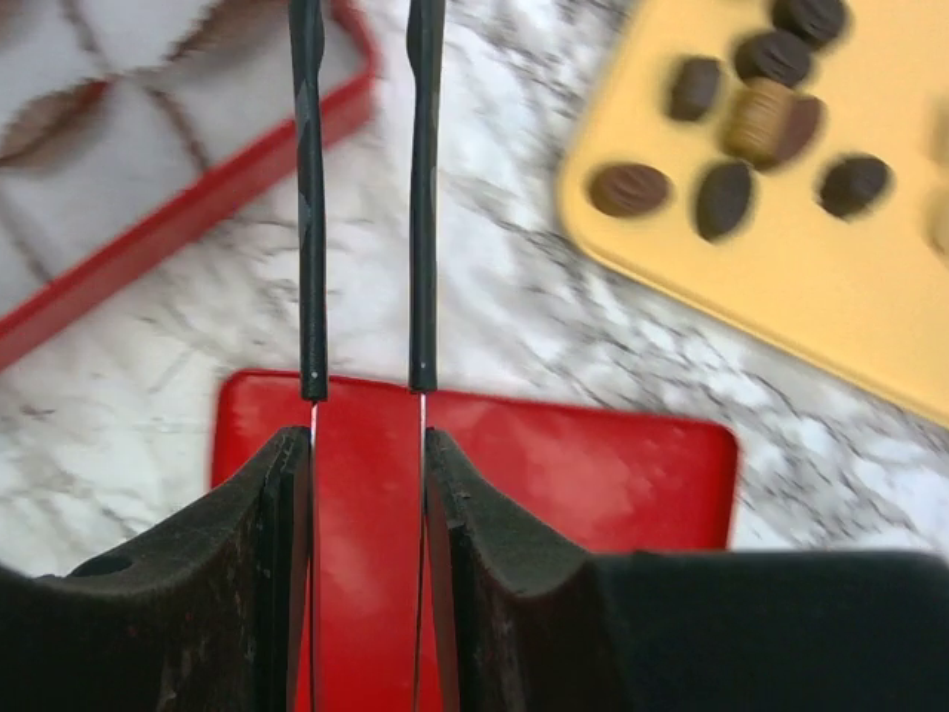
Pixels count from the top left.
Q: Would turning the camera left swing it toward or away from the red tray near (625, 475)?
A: Away from.
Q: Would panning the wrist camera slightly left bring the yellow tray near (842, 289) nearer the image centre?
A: No.
